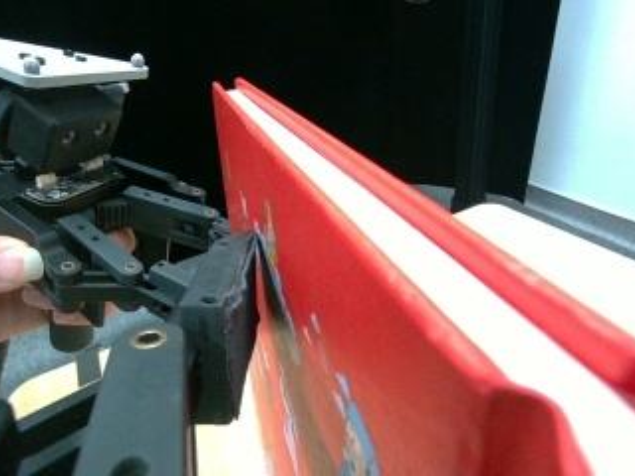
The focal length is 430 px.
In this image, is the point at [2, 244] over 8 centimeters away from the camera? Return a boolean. True
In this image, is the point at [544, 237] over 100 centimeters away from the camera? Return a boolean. False
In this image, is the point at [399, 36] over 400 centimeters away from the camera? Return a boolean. False
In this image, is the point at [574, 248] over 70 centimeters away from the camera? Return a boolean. False
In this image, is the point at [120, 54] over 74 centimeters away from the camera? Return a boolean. True
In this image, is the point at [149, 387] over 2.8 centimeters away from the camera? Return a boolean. True
